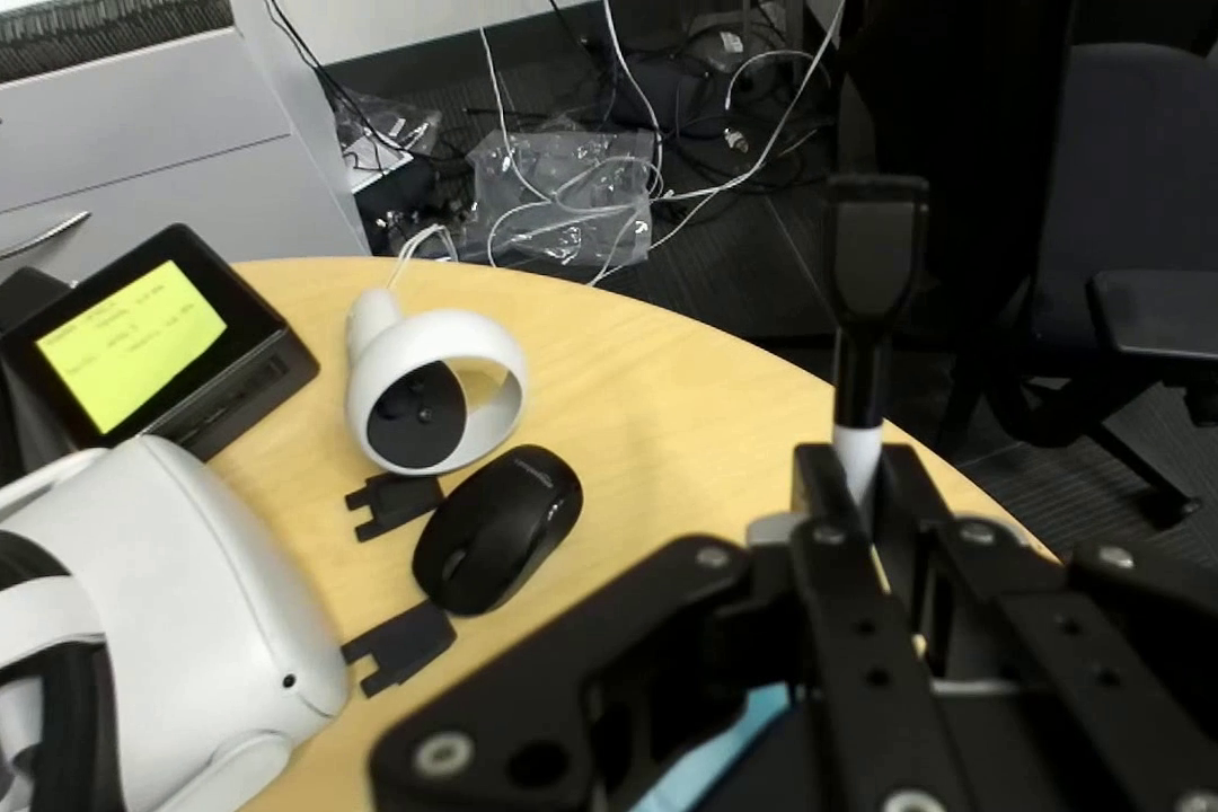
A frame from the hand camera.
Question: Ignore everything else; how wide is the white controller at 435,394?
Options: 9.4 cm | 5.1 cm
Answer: 9.4 cm

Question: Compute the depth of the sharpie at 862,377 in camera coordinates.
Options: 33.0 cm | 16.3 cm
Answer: 16.3 cm

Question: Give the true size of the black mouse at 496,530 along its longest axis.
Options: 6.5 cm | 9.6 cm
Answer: 9.6 cm

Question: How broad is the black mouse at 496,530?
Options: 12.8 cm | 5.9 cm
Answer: 5.9 cm

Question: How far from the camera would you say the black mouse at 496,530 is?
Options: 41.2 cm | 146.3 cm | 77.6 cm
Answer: 41.2 cm

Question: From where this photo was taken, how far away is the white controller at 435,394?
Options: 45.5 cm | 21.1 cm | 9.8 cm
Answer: 45.5 cm

